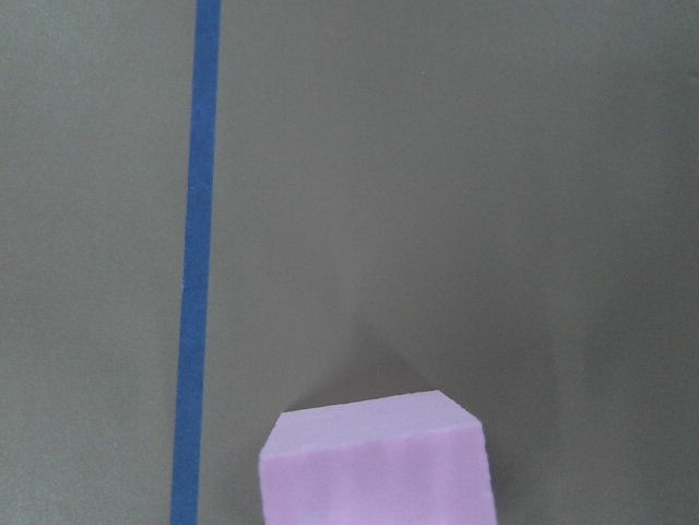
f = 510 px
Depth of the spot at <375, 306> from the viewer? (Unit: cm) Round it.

20 cm

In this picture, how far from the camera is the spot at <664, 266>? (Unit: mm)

209 mm

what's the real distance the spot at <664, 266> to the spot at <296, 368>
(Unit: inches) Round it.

6 in

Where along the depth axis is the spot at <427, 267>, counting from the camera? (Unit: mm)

206 mm

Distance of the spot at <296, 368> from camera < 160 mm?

Nope

